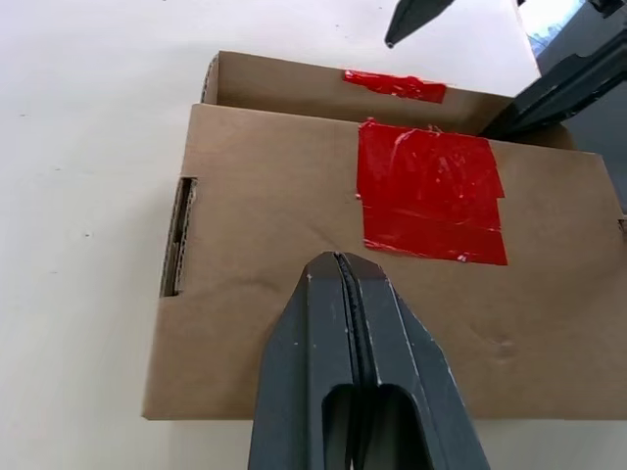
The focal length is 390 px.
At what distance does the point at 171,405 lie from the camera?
0.082 meters

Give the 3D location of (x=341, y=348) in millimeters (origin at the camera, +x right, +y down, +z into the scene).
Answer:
(5, 18, 60)

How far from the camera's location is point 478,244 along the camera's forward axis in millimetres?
112

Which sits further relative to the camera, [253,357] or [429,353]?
[253,357]

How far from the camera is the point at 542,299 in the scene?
108mm

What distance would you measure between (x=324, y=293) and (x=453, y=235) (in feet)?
0.193

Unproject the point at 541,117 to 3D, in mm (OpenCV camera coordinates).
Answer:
(92, -48, 152)

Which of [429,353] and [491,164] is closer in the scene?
[429,353]

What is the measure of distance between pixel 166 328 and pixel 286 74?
105 millimetres

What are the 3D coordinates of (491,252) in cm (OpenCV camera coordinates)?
(5.2, 0.5, 11.2)

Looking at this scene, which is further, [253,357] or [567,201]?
[567,201]

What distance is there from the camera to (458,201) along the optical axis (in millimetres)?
118

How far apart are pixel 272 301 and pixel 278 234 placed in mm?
18

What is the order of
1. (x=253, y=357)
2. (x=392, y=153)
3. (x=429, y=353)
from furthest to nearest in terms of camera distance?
(x=392, y=153), (x=253, y=357), (x=429, y=353)

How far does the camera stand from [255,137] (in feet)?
0.376

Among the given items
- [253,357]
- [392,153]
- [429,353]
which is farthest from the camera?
[392,153]

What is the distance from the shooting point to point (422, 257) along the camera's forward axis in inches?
4.25

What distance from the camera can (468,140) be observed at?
0.128 metres

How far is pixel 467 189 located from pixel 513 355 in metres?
0.051

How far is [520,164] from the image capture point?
0.128 m

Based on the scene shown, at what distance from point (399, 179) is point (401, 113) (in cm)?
5.5

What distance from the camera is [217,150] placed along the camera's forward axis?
4.33 inches

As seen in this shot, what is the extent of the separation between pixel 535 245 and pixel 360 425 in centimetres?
8.6
